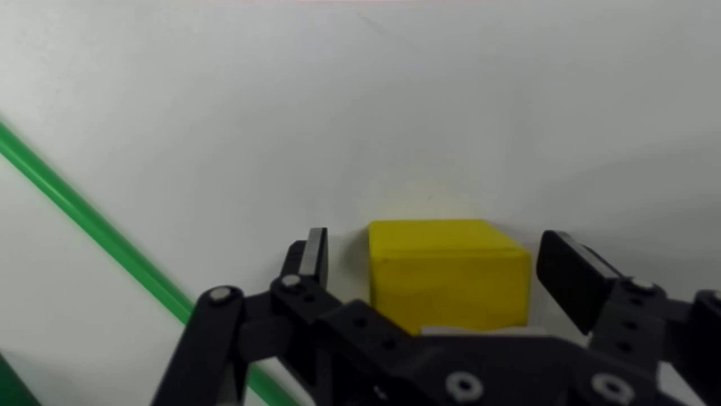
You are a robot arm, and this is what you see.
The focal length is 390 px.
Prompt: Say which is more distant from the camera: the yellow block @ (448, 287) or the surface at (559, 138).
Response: The surface at (559, 138) sits farther back.

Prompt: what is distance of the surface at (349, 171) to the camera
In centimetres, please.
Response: I'd estimate 16.5 cm.

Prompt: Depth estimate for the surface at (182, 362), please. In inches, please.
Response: The surface at (182, 362) sits about 3.3 in away.

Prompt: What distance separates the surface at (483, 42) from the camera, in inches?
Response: The depth is 6.1 in.

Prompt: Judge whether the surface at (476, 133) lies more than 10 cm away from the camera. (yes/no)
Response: yes

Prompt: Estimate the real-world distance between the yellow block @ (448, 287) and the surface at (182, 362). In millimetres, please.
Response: The distance is about 84 mm.

